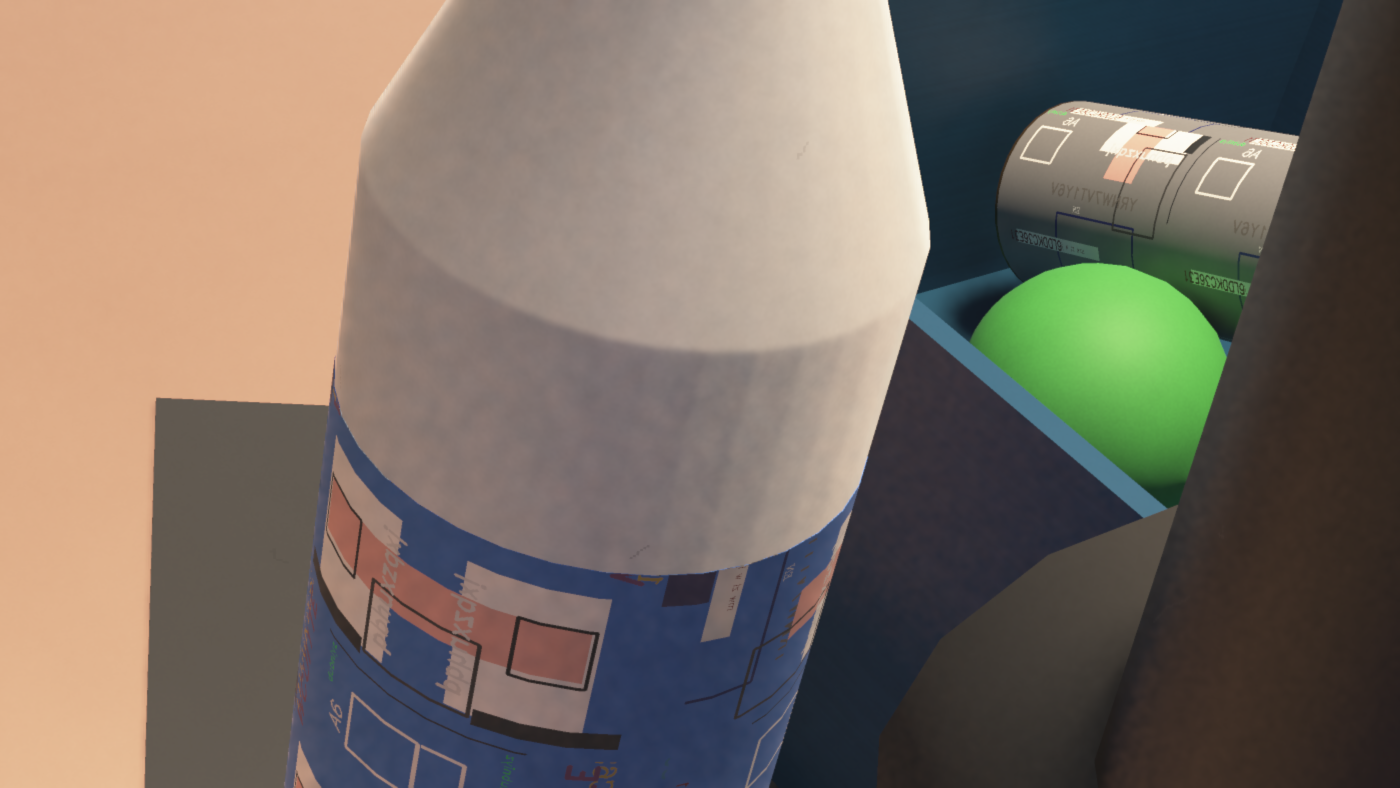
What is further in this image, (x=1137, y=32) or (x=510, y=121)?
(x=1137, y=32)

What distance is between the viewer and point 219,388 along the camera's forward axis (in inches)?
21.45

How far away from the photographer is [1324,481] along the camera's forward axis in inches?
7.11

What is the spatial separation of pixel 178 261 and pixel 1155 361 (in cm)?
25.2

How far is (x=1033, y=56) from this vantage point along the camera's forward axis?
23.59 inches

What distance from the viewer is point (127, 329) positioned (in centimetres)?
55.6

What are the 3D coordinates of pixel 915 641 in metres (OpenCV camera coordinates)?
(0.041, 0.047, 0.423)

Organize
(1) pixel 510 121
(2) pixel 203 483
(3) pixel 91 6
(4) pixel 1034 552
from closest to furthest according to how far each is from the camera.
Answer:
(1) pixel 510 121 < (4) pixel 1034 552 < (2) pixel 203 483 < (3) pixel 91 6

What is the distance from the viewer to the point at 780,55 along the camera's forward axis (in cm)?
26.0

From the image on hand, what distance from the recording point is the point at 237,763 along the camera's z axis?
1.468 ft

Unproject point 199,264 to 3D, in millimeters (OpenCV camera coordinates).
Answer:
(-131, -34, 585)

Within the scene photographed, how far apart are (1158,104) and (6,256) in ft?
1.064

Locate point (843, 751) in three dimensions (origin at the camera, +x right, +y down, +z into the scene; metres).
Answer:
(0.029, 0.072, 0.450)

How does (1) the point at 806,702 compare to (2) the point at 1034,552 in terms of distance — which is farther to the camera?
(1) the point at 806,702

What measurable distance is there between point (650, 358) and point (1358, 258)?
0.109 meters

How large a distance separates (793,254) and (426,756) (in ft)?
0.308

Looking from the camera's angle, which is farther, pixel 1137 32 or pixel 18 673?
pixel 1137 32

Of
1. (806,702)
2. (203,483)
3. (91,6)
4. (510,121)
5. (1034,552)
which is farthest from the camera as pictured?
(91,6)

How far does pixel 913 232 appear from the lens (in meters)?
0.286

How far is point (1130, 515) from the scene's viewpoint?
370mm

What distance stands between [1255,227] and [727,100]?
296 millimetres

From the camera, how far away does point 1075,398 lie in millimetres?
514

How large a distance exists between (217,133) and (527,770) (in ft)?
1.220
